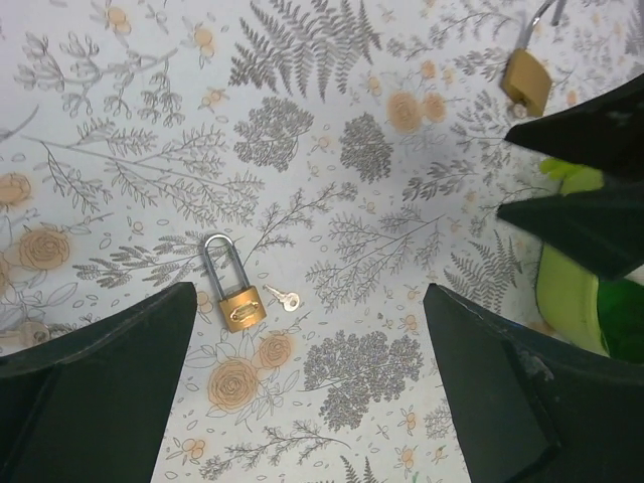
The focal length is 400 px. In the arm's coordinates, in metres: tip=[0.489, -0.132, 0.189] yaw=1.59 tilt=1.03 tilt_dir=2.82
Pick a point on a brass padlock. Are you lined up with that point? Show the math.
Brass padlock: at (243, 307)
Going straight down, the gripper lands at: (206, 281)
Offset right in the picture ~ 0.025 m
Offset up in the picture ~ -0.018 m
Picture right, in the arm's axes = (cos(yaw), sin(yaw)) = (cos(1.59), sin(1.59)) = (-0.019, 1.000)
Picture up, in the arm's axes = (-sin(yaw), cos(yaw)) = (-1.000, -0.019)
Move = offset right * picture right + offset up * picture up = 0.025 * (-0.019, 1.000) + (-0.018) * (-1.000, -0.019) = (0.018, 0.025) m
Goal = tip + move = (0.489, -0.132) + (0.018, 0.025) = (0.507, -0.107) m
Length of the move = sqrt(0.018**2 + 0.025**2) = 0.031 m
Lined up (within 0.02 m)? 0.031 >= 0.02, so no
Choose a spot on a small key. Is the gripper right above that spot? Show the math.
Small key: at (289, 299)
Going straight down, the gripper lands at: (206, 281)
Offset right in the picture ~ 0.068 m
Offset up in the picture ~ -0.014 m
Picture right, in the arm's axes = (cos(yaw), sin(yaw)) = (cos(1.59), sin(1.59)) = (-0.019, 1.000)
Picture up, in the arm's axes = (-sin(yaw), cos(yaw)) = (-1.000, -0.019)
Move = offset right * picture right + offset up * picture up = 0.068 * (-0.019, 1.000) + (-0.014) * (-1.000, -0.019) = (0.013, 0.068) m
Goal = tip + move = (0.489, -0.132) + (0.013, 0.068) = (0.502, -0.064) m
Length of the move = sqrt(0.013**2 + 0.068**2) = 0.069 m
Lined up (within 0.02 m)? 0.069 >= 0.02, so no
